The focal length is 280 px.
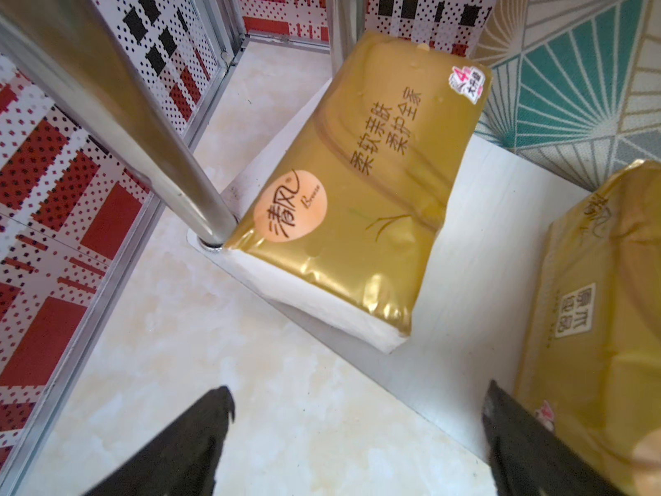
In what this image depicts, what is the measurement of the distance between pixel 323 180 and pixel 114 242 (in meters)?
0.300

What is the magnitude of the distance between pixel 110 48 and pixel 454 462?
278mm

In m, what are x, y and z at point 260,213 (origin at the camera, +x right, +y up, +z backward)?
(-0.028, 0.013, -0.115)

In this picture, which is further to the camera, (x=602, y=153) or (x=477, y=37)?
(x=477, y=37)

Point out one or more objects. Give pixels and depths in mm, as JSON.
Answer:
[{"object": "chrome leg", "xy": [144, 128], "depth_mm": 113}]

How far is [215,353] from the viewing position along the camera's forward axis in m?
0.232

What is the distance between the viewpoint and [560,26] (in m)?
0.154

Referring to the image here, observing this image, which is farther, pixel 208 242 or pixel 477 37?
pixel 477 37

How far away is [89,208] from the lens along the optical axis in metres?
0.284

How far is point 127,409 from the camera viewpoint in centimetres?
22.0

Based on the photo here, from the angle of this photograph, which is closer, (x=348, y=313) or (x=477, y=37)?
(x=348, y=313)

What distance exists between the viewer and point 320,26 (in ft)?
1.298

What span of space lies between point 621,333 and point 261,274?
0.476ft

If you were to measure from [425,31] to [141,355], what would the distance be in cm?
47.3

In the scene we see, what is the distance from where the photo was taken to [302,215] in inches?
4.43

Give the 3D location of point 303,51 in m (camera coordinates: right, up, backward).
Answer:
(-0.035, 0.242, -0.367)

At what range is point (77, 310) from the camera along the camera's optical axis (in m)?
0.291

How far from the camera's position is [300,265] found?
10.8cm
